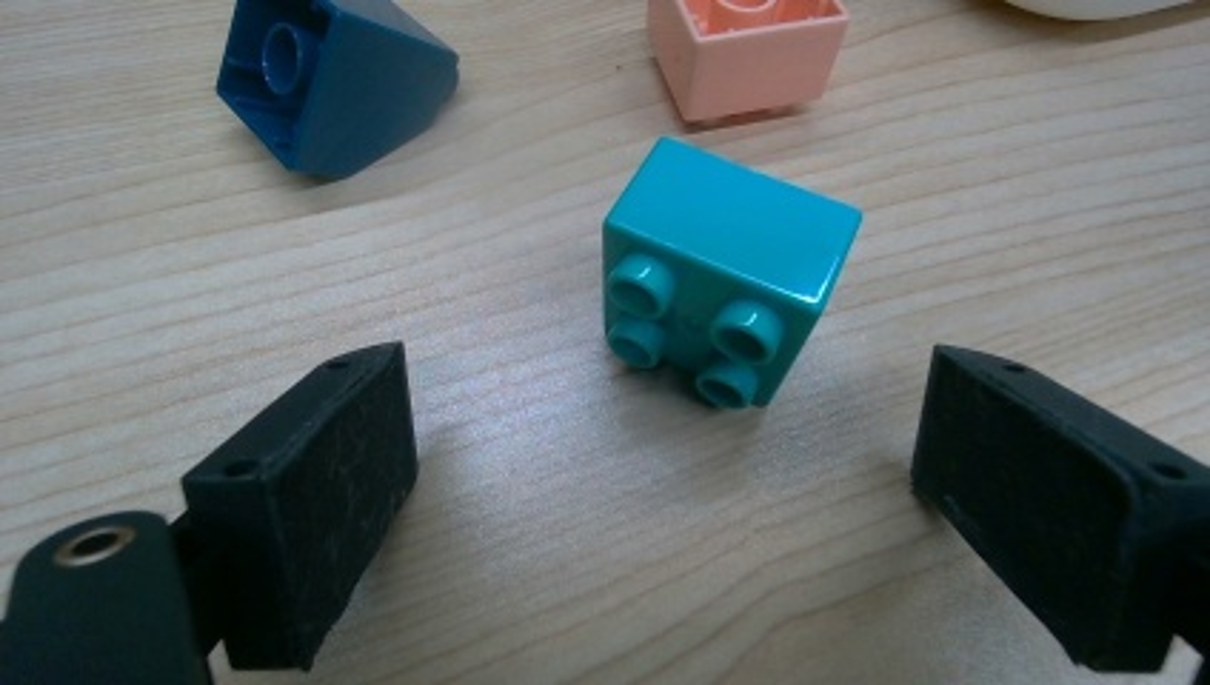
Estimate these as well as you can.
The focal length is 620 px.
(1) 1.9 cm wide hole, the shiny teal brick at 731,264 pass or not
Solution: No.
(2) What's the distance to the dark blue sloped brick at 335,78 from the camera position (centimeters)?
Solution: 11.5 cm.
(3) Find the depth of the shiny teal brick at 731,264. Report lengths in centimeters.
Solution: 8.3 cm.
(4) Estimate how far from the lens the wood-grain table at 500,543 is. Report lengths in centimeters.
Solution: 9.6 cm.
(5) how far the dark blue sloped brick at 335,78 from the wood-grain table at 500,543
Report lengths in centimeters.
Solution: 8.9 cm.
